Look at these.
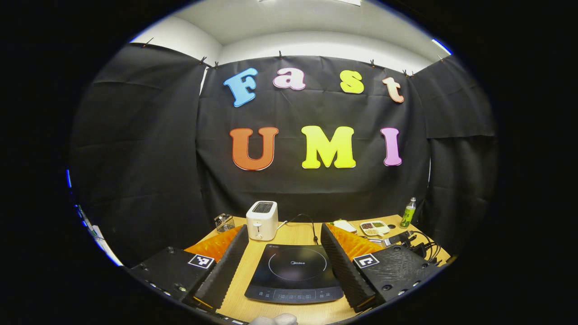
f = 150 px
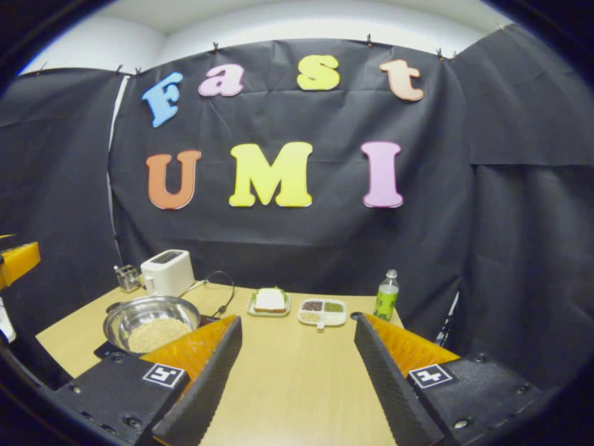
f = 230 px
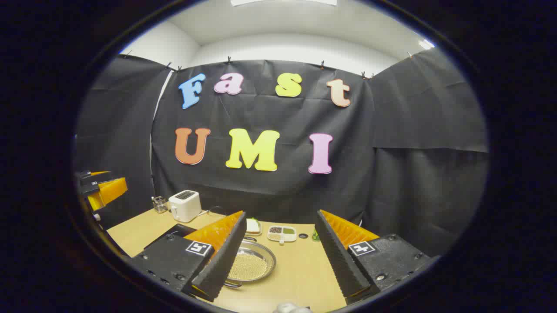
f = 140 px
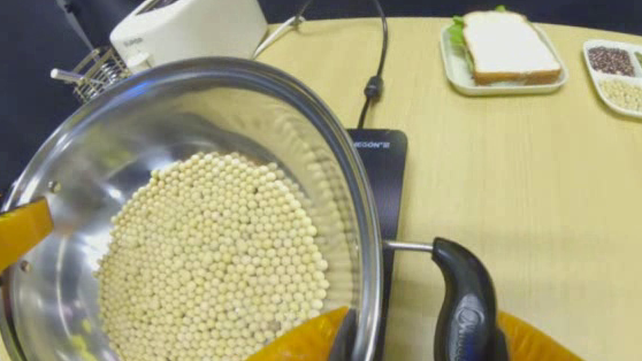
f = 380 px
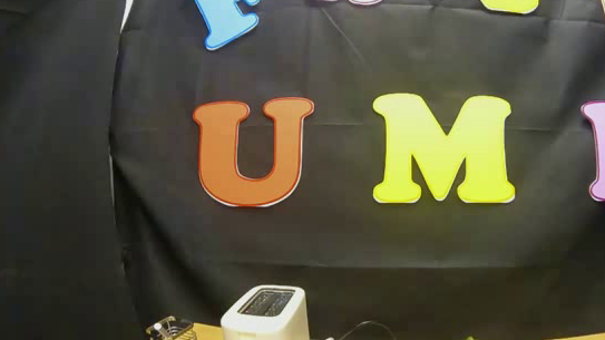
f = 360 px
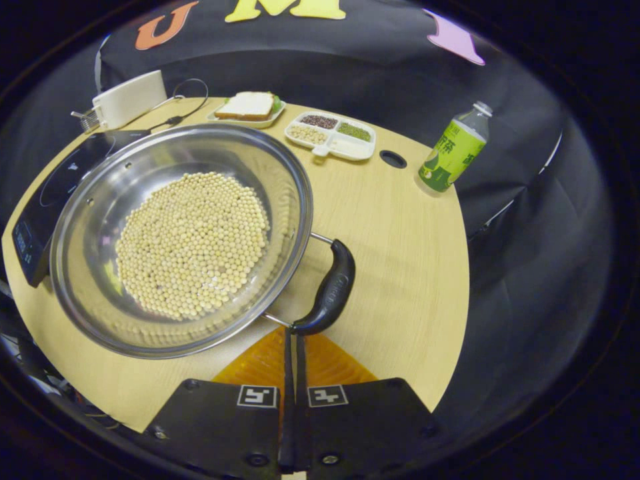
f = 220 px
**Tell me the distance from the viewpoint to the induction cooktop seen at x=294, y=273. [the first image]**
~32.5 cm

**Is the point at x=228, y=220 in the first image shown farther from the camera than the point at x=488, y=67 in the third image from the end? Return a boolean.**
True

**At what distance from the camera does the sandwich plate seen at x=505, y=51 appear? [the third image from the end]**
~37.0 cm

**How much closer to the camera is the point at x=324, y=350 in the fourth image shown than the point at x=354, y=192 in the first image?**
74.1 cm

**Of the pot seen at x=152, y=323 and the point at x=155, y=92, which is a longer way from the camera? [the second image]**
The point at x=155, y=92

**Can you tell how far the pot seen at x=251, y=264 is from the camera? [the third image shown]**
~42.0 cm

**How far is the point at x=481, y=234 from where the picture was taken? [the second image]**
~69.8 cm

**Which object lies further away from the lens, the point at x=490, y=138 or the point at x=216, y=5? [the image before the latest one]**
The point at x=216, y=5

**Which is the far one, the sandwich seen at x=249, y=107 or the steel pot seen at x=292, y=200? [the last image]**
The sandwich

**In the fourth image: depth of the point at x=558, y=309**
~23.0 cm

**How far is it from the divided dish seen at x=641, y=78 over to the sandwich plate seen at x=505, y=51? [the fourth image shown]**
~19.0 cm

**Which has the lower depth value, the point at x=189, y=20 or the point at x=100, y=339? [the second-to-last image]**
The point at x=100, y=339

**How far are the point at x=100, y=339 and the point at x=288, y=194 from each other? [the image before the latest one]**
~71.2 cm

